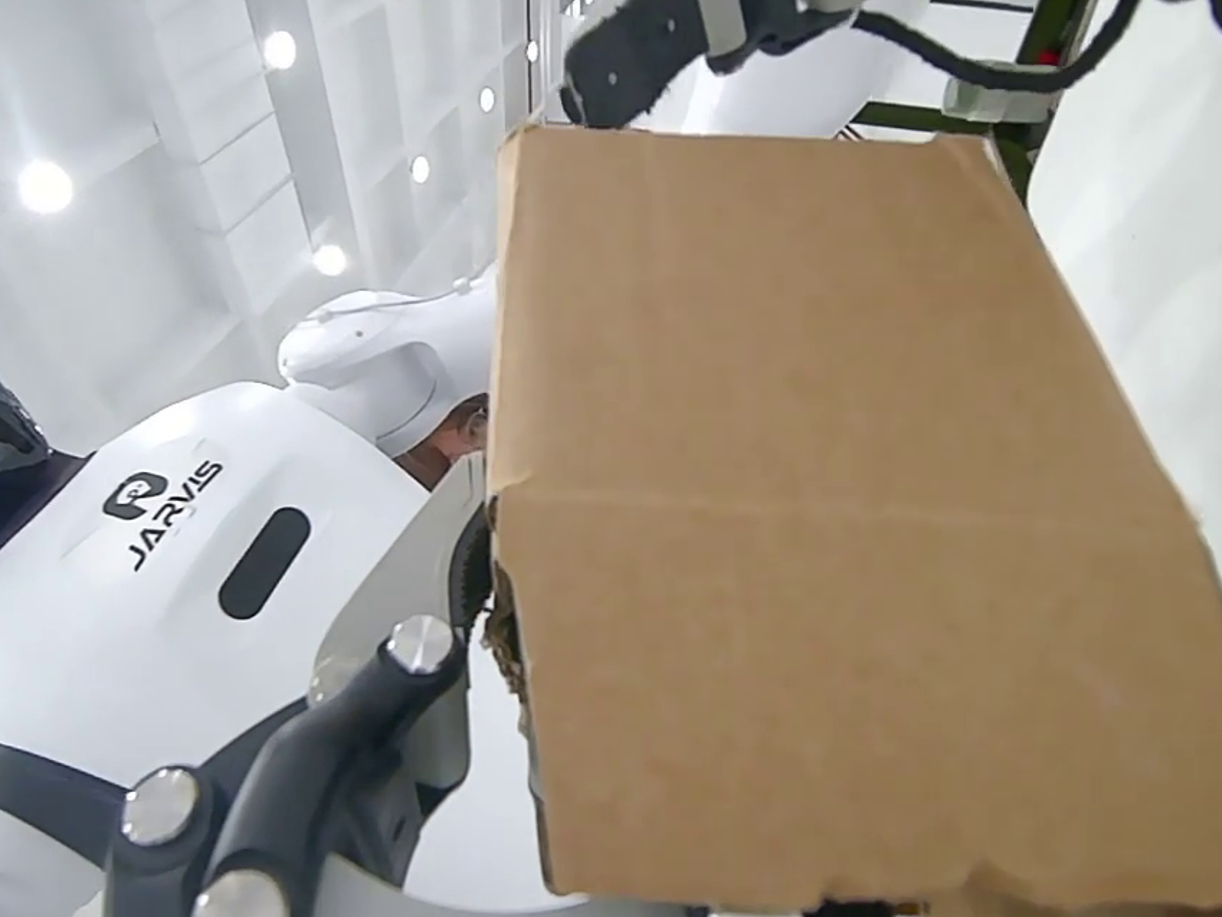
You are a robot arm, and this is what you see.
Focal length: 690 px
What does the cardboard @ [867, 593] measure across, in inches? Approx. 2.8 inches.
